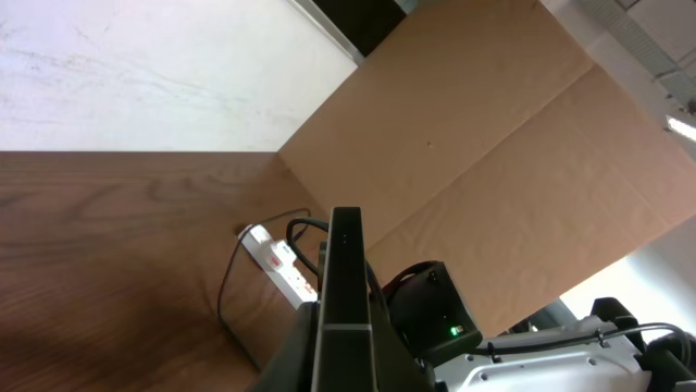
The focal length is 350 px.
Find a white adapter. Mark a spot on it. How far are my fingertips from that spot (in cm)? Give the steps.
Where the fingertips would meet: pixel (347, 321), depth ≈ 9.5 cm
White adapter: pixel (272, 252), depth ≈ 63.2 cm
Forward = object depth − fingertip depth = 63.2 − 9.5 = 53.7 cm
Right of the fingertips ≈ -14.0 cm
Down from the fingertips ≈ 6.6 cm
Straight-line distance = √(forward² + right² + down²) = √(53.7² + (-14.0)² + 6.6²) = 55.9 cm
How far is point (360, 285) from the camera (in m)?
0.084
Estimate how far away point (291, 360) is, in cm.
6.5
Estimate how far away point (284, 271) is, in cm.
65.7
